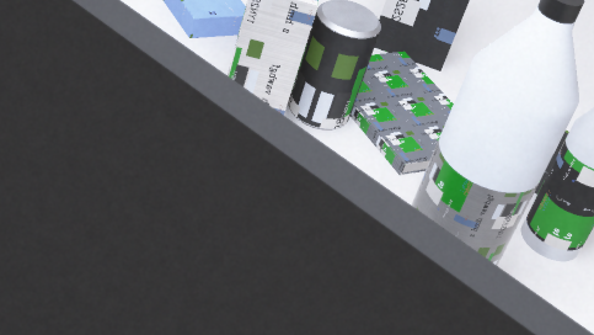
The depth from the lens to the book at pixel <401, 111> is 119.5 centimeters.
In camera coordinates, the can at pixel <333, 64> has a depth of 110.4 centimeters.
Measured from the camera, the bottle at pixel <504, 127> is 84.9 centimeters away.
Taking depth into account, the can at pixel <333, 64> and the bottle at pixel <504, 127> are 29.1 centimeters apart.
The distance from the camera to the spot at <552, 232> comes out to 107.3 centimeters.
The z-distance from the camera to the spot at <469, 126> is 86.8 centimeters.
